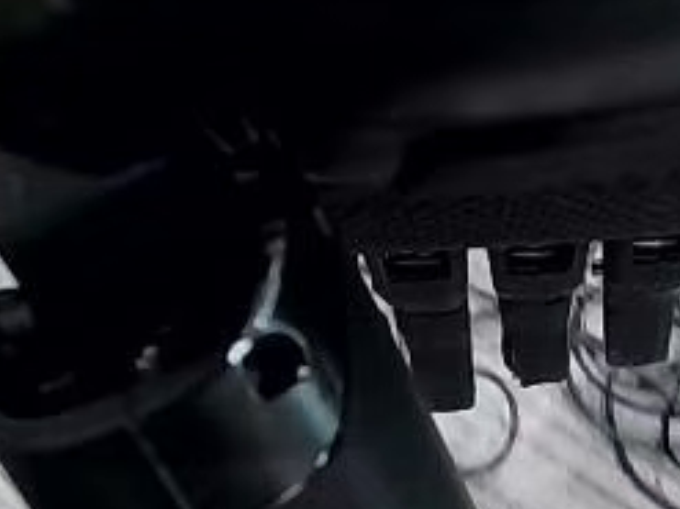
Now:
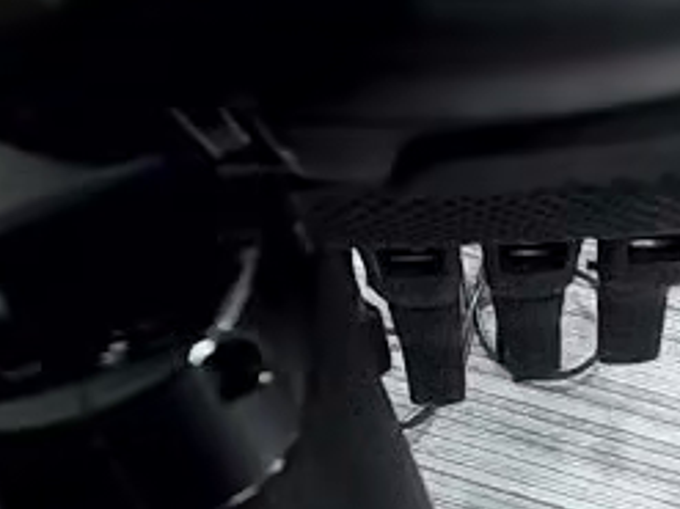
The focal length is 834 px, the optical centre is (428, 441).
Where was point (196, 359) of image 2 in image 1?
moved
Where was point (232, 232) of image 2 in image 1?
on the gripper
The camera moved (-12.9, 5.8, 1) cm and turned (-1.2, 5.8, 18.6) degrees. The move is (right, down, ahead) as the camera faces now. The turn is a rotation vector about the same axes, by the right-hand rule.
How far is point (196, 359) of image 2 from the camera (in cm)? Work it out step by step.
In image 1: it moved, so can't triangulate
Depth ≈ 6.2 cm
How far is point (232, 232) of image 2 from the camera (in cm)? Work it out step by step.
In image 1: it moves with the camera, so can't triangulate
Depth ≈ 6.5 cm
